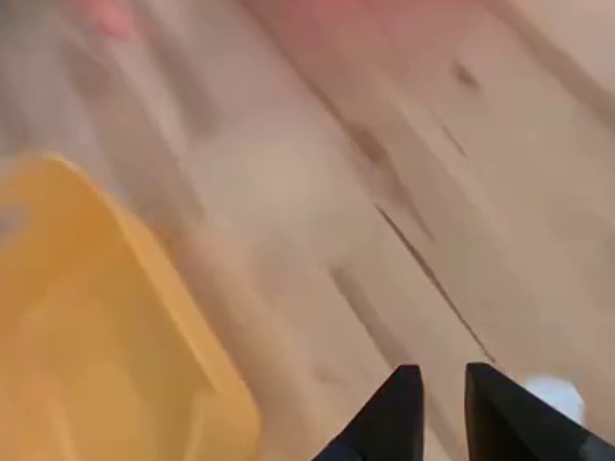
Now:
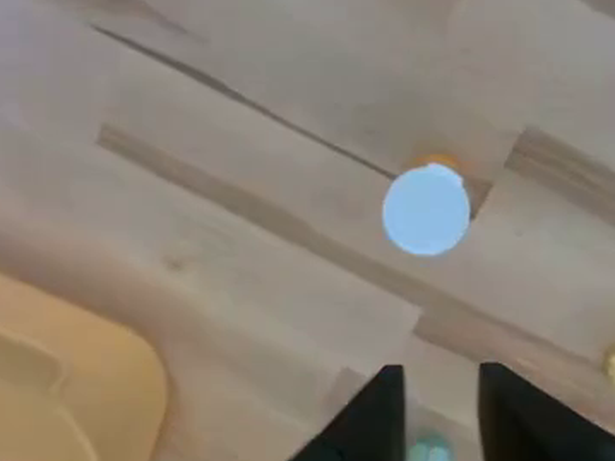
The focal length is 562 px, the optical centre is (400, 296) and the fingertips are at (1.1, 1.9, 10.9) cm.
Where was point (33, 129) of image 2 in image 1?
[295, 244]
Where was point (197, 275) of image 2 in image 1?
[331, 391]
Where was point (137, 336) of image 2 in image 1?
[255, 407]
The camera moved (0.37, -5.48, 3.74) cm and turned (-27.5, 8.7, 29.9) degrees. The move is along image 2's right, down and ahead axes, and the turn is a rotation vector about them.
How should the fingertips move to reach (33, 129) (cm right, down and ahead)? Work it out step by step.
Match in image 1: (295, 244)
Lens distortion: small
With the camera's turn undone = (295, 244) rotated by (27.5, -8.7, -29.9) degrees = (89, 42)
Parallax in y = 42 - 129 = -87 px
Pixels from centre = 42 - 296 = -254 px
Depth = (focal length * move down - pixels from centre * move ahead) / parallax = (562 * (-5.48) - (-254) * 3.74) / (-87) = (-3079.76 - (-949.96)) / (-87) = -2129.8 / (-87) = 24.5 cm
Right of the camera: about -16.2 cm
Down from the camera: about -7.4 cm
From the fingertips = (right, down, depth) - fingertips = (-16.2, -7.4, 24.5) - (1.1, 1.9, 10.9) = (-17.3, -9.3, 13.6) cm
Would the fingertips close on that exact spot? no
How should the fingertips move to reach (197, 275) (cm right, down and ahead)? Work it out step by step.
Match in image 1: (331, 391)
Lens distortion: small
With the camera's turn undone = (331, 391) rotated by (27.5, -8.7, -29.9) degrees = (230, 173)
Parallax in y = 173 - 275 = -102 px
Pixels from centre = 173 - 296 = -123 px
Depth = (focal length * move down - pixels from centre * move ahead) / parallax = (562 * (-5.48) - (-123) * 3.74) / (-102) = (-3079.76 - (-460.02)) / (-102) = -2619.74 / (-102) = 25.7 cm
Right of the camera = (x - centre x) * depth / focal length = (197 - 400) * 25.7 / 562 = -9.3 cm
Down from the camera = (y - centre y) * depth / focal length = (275 - 296) * 25.7 / 562 = -1.0 cm
From the fingertips = (right, down, depth) - fingertips = (-9.3, -1.0, 25.7) - (1.1, 1.9, 10.9) = (-10.4, -2.9, 14.8) cm
Would the fingertips close on that exact spot? no
